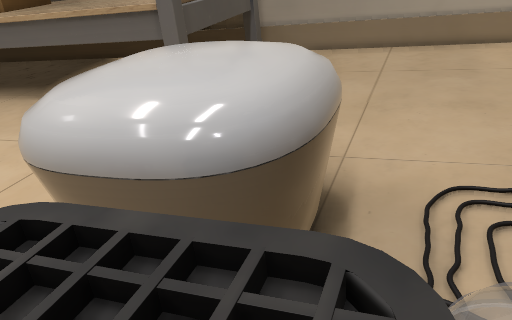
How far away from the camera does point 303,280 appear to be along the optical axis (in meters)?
0.122

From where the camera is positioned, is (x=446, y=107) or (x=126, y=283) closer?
(x=126, y=283)

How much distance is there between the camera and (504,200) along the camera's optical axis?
560 millimetres

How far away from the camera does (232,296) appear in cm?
10.7

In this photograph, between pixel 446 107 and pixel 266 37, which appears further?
pixel 266 37

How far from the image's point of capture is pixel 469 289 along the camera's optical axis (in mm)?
427

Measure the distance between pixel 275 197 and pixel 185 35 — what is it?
0.774 meters

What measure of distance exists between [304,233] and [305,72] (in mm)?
330

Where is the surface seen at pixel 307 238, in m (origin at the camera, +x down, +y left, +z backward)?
(0.022, -0.015, -0.126)

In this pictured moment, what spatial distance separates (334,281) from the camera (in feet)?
0.355

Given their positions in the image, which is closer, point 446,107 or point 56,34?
point 446,107

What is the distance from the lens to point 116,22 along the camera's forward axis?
1.090m

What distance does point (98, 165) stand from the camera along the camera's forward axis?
368 millimetres

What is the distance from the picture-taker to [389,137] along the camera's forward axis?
0.780m

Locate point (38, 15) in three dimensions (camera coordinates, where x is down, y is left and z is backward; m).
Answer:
(-0.380, 0.571, -1.156)

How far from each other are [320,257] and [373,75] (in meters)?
1.109

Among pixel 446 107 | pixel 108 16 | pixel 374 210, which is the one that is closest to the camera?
pixel 374 210

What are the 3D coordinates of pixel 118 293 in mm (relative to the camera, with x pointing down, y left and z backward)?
(37, 38, -121)

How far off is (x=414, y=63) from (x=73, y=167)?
106.8 centimetres

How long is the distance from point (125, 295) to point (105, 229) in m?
0.029

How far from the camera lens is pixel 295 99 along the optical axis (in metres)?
0.388

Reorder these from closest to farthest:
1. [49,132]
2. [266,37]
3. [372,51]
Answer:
[49,132] → [372,51] → [266,37]

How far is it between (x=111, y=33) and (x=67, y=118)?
0.795m
